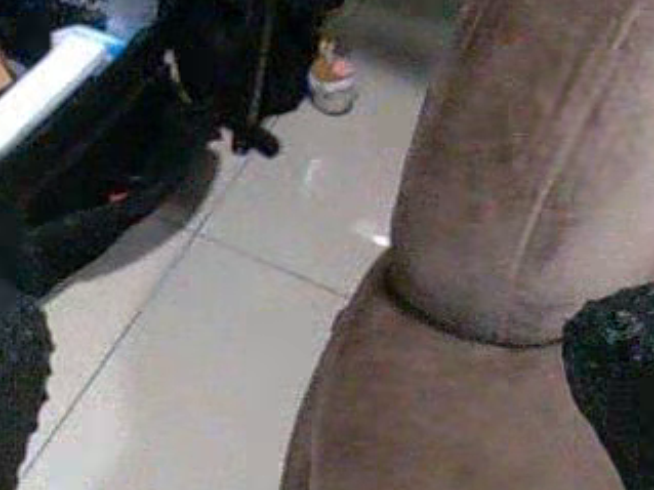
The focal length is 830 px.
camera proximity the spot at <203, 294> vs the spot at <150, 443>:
the spot at <150, 443>
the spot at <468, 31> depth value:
44.6 centimeters
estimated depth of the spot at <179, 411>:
88.6 centimeters
